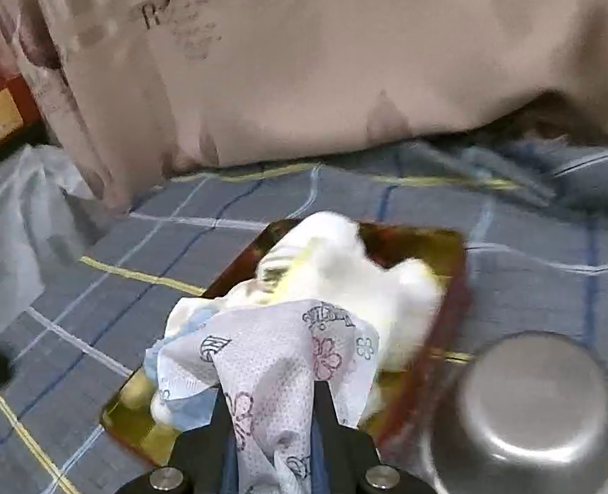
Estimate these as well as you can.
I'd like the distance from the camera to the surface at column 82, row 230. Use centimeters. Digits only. 94.8
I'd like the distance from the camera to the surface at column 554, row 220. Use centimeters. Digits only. 34.4
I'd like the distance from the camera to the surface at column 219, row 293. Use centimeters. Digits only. 33.4
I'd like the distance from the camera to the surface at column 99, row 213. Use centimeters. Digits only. 96.6
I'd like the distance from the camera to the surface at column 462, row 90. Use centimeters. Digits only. 38.9
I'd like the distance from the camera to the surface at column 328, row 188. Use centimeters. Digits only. 49.5
